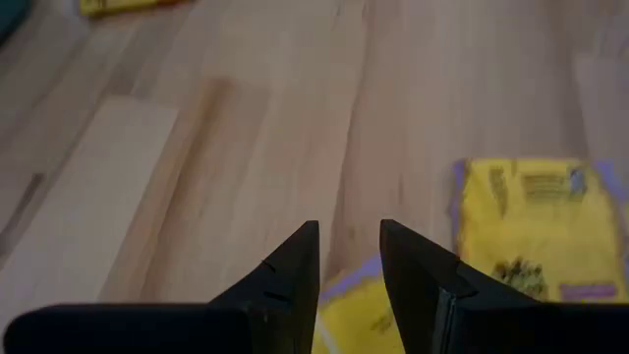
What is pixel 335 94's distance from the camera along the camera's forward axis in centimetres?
18.5

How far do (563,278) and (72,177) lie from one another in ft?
0.755

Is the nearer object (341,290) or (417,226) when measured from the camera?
(341,290)

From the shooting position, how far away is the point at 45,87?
172 mm

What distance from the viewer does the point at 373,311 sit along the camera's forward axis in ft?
0.418

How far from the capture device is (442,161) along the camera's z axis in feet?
0.565

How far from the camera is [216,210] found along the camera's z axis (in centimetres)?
15.2

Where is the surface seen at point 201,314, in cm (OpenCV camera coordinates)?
(-1.3, 1.5, 3.5)

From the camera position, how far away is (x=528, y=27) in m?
0.220

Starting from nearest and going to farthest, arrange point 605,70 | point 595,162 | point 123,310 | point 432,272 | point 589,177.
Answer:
point 123,310 < point 432,272 < point 589,177 < point 595,162 < point 605,70

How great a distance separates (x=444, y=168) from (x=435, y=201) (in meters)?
0.020

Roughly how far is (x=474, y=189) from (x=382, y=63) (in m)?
0.095

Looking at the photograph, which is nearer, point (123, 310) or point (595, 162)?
point (123, 310)

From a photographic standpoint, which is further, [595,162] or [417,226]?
[595,162]

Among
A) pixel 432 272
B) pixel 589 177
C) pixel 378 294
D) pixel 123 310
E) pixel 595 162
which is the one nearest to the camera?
pixel 123 310

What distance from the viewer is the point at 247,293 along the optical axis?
0.198ft

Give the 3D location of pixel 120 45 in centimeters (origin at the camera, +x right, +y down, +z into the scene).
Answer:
(-11.7, -8.0, 18.7)

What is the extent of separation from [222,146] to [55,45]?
12.1cm

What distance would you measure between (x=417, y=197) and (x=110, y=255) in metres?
0.147

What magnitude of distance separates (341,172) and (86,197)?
12.4 centimetres

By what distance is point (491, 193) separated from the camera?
15.1cm

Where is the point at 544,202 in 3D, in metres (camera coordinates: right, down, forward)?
(0.107, 0.011, 0.148)

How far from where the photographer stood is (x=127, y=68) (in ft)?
0.595
